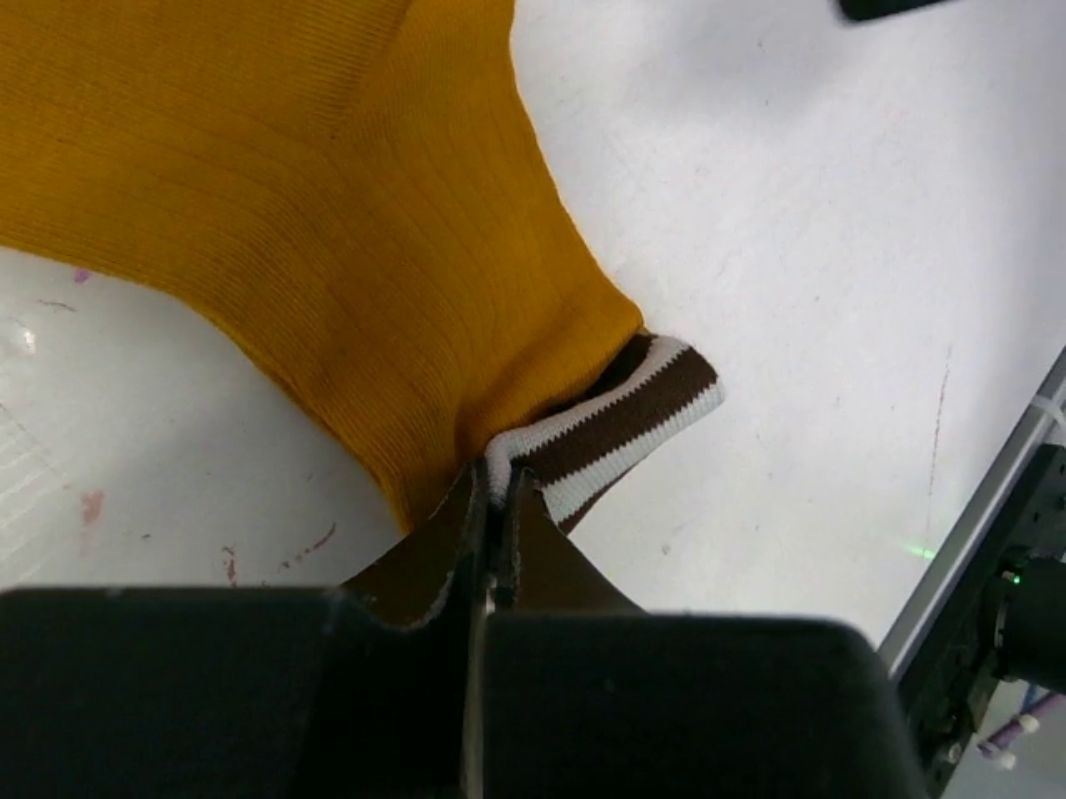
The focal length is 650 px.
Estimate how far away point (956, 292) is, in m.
0.297
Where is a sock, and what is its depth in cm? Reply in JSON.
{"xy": [300, 198], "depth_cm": 12.1}
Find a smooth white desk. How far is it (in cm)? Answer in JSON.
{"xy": [800, 250], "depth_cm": 22.7}
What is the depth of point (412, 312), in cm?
13.5
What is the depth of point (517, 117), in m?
0.146
